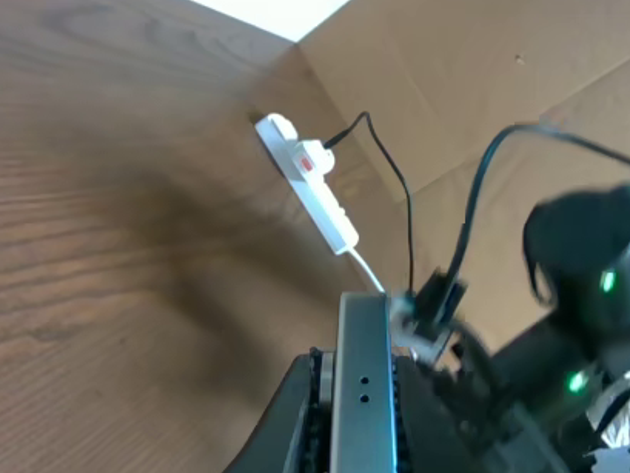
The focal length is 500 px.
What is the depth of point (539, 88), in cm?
97.1
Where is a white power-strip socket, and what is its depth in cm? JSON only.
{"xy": [307, 161], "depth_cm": 65.2}
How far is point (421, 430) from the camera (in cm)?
6.6
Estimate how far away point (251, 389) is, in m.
0.399
